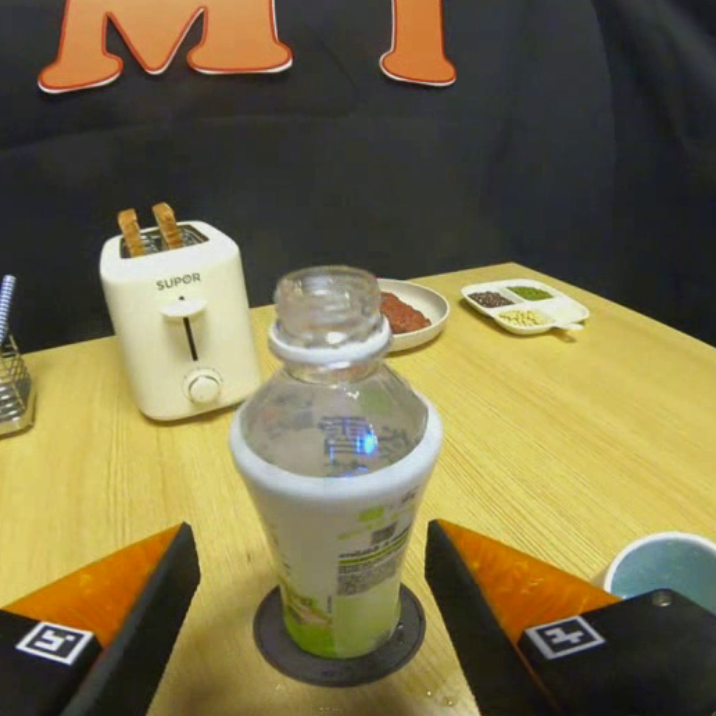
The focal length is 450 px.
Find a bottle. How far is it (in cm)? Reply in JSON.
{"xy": [336, 483], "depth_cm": 11.0}
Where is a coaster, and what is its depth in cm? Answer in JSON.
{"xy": [343, 670], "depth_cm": 18.9}
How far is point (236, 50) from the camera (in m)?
0.507
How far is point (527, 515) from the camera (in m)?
0.305
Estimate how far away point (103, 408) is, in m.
0.428
